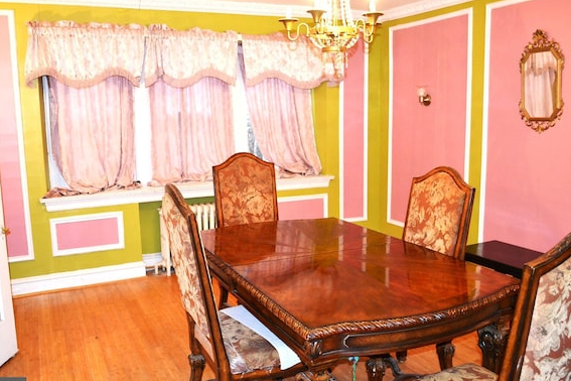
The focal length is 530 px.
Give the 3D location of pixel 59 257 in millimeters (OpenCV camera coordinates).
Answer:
(-1928, 572, 4553)

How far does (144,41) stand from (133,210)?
1468mm

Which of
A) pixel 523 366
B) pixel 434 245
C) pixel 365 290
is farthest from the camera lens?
pixel 434 245

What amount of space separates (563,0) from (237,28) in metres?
2.71

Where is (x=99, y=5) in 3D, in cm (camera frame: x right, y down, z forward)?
(-157, -156, 448)

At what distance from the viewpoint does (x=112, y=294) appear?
173 inches

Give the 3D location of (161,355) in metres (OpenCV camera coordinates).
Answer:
(-0.77, 1.02, 3.32)

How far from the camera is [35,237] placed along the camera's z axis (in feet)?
14.6

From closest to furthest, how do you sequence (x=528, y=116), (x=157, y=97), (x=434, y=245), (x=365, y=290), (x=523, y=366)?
1. (x=523, y=366)
2. (x=365, y=290)
3. (x=434, y=245)
4. (x=528, y=116)
5. (x=157, y=97)

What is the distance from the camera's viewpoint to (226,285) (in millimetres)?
2517

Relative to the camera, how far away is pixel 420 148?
5.25 m

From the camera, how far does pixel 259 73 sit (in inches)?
199

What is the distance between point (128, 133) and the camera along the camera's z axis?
187 inches

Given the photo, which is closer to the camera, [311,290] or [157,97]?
[311,290]

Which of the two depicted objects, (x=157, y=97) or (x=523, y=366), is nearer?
(x=523, y=366)

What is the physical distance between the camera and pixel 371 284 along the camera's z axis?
2198 mm

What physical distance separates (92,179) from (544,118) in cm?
367

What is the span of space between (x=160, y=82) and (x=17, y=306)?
223cm

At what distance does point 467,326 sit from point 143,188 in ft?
11.1

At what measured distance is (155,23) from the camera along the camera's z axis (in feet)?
15.4

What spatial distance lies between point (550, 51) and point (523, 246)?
147 centimetres

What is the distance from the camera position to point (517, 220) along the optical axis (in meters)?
4.24

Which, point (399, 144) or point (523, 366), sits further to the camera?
point (399, 144)
